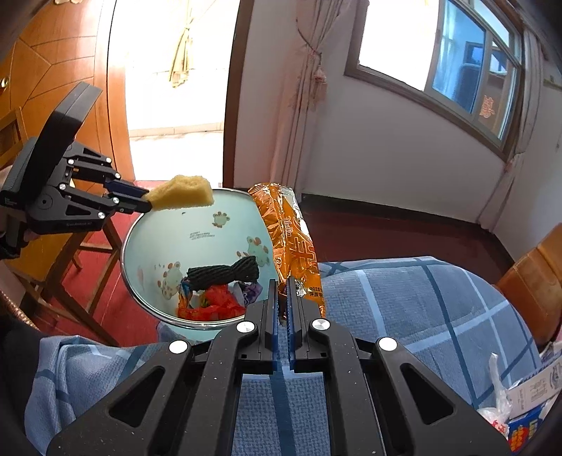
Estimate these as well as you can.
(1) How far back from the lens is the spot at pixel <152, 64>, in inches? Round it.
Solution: The spot at pixel <152, 64> sits about 68 in away.
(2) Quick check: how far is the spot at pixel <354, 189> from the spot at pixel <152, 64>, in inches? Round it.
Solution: Roughly 107 in.
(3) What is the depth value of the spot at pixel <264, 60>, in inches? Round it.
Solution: Estimated at 31 in.
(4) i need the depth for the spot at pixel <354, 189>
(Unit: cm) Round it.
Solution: Roughly 133 cm from the viewpoint.
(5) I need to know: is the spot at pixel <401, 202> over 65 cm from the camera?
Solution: yes
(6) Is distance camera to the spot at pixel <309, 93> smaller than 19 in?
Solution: no
